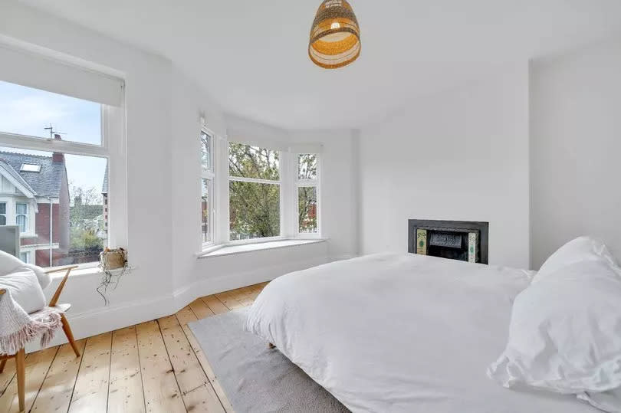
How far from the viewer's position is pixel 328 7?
4.18ft

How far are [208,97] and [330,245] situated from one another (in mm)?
3039

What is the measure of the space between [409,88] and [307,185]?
2312mm

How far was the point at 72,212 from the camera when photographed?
2.30 meters

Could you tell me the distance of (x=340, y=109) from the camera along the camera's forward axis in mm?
3877

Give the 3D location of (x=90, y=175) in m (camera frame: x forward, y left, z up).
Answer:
(2.40, 2.04, 0.29)

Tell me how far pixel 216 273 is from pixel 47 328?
184cm

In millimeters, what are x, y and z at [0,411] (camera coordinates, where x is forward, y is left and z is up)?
(1369, 1635, -1083)

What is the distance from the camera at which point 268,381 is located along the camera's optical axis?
162 cm

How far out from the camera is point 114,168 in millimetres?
2504

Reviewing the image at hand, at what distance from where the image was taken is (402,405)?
0.91 m

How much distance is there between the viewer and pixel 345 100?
3594 mm

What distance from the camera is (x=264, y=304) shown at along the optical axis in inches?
66.6

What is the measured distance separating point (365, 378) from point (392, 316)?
0.30 meters

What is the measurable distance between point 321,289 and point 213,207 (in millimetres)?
2829

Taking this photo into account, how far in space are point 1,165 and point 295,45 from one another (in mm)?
2557

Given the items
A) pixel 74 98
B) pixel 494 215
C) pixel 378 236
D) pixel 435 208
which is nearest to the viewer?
pixel 74 98

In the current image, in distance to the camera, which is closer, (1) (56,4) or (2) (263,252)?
(1) (56,4)

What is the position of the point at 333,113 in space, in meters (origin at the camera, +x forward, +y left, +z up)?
(4.02, -0.35, 1.45)

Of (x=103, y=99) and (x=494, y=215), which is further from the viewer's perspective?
(x=494, y=215)

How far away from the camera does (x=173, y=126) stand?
2.70 meters

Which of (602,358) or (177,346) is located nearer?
(602,358)

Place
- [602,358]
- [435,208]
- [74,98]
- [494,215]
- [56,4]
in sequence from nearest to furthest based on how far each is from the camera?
[602,358], [56,4], [74,98], [494,215], [435,208]
